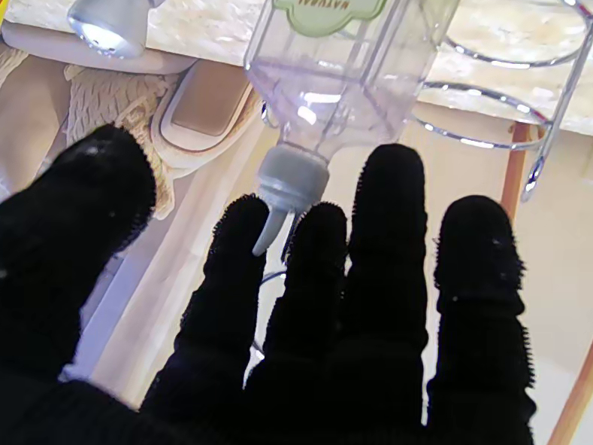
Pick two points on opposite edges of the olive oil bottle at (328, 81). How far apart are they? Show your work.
Physical size ≈ 5.5 cm
Edge pixels: (250, 46), (407, 117)
Size in the image = sqrt((407 - 250)^2 + (117 - 46)^2) = 172 px
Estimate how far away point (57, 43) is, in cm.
64.3
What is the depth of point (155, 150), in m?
0.50
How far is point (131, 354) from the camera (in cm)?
44.4
